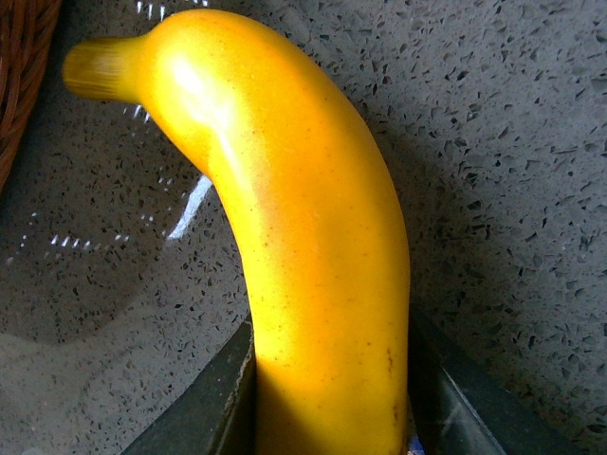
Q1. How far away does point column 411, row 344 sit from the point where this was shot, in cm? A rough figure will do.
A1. The distance from the camera to point column 411, row 344 is 9 cm.

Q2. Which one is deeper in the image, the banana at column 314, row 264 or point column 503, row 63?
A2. Between point column 503, row 63 and the banana at column 314, row 264, the more distant from the lens is point column 503, row 63.

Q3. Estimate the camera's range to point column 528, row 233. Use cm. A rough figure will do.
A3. From the lens, point column 528, row 233 is about 9 cm away.

